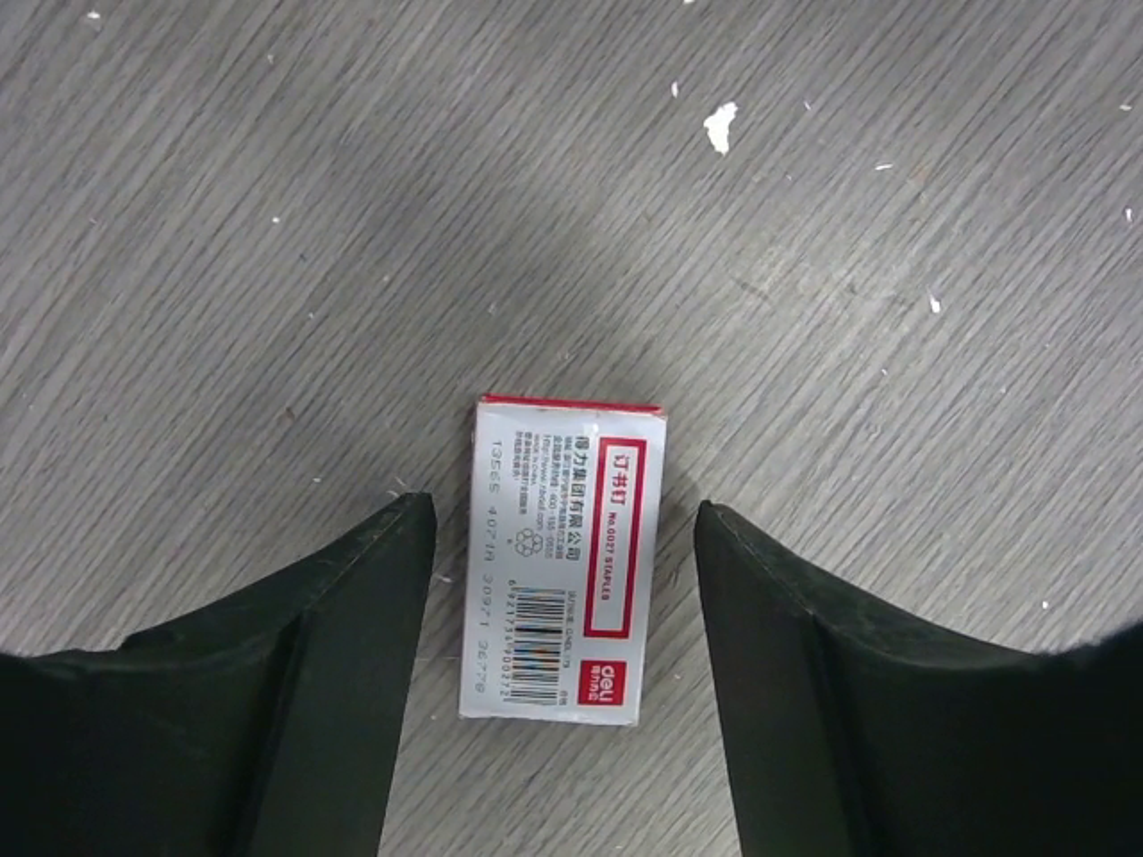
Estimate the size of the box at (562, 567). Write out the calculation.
Real size: about 6.9 cm
Opposite edges: (553, 720), (572, 403)
Size in pixels = sqrt((572 - 553)^2 + (720 - 403)^2) = 318 px
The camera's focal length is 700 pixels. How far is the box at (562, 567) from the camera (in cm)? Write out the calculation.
Distance = focal length * real size / size in pixels = 700 * 6.9 / 318 = 15.2 cm
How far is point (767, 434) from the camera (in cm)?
15.9
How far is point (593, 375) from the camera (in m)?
0.15
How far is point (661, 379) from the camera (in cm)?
15.6
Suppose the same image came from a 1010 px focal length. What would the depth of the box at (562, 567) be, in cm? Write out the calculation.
Distance = focal length * real size / size in pixels = 1010 * 6.9 / 318 = 21.9 cm
